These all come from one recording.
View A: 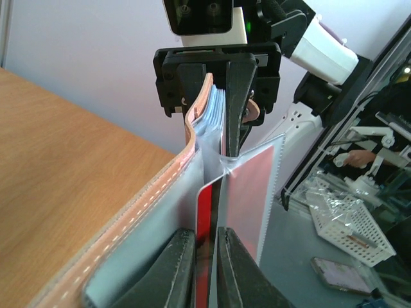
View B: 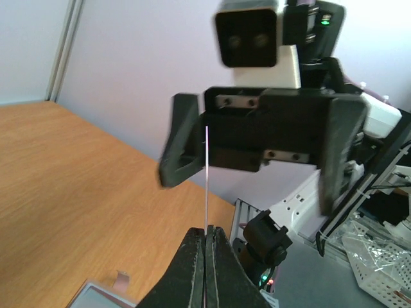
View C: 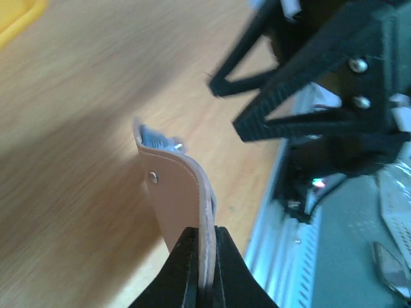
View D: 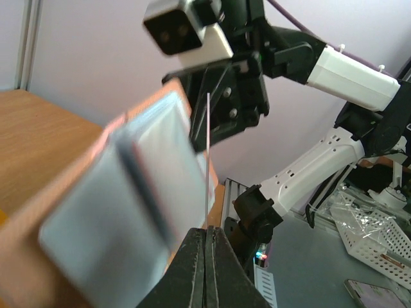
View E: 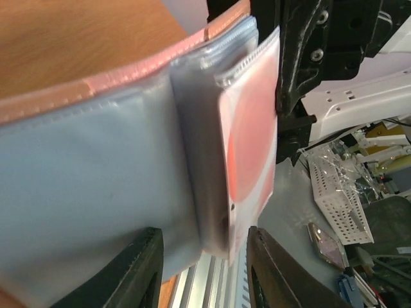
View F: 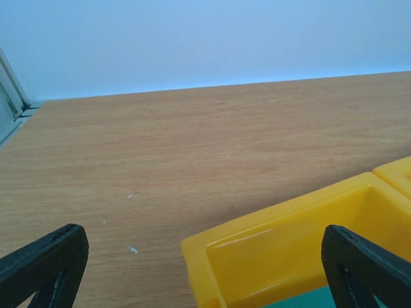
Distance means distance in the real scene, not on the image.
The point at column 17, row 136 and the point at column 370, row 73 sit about sixty-two centimetres from each other.
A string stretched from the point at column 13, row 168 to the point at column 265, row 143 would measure thirty centimetres.
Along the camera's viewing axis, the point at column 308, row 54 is forty-five centimetres out.
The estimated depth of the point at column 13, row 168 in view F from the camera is thirty centimetres.
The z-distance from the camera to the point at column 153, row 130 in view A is eighty centimetres.
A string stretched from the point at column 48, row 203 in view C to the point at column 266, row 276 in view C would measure twenty-four centimetres.
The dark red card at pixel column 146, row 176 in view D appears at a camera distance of fourteen centimetres.
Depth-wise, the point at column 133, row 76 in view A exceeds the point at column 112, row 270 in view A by sixty-eight centimetres.
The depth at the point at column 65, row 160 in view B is sixty centimetres.
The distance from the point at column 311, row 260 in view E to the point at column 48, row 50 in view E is fifty-eight centimetres.
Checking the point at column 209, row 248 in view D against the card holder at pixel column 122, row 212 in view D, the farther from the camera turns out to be the card holder at pixel column 122, row 212 in view D.
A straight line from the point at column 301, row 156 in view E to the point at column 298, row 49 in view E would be seventy-seven centimetres long.
